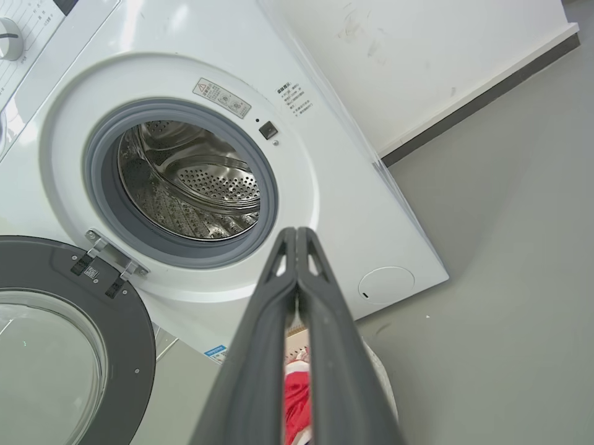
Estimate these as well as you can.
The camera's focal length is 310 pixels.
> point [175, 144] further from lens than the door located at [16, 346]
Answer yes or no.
Yes.
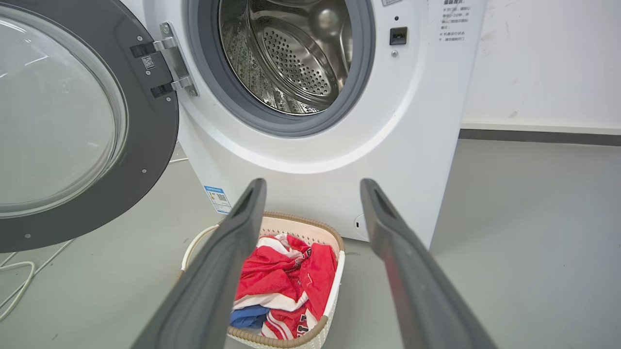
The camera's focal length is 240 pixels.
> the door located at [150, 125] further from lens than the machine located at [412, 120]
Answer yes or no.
Yes.
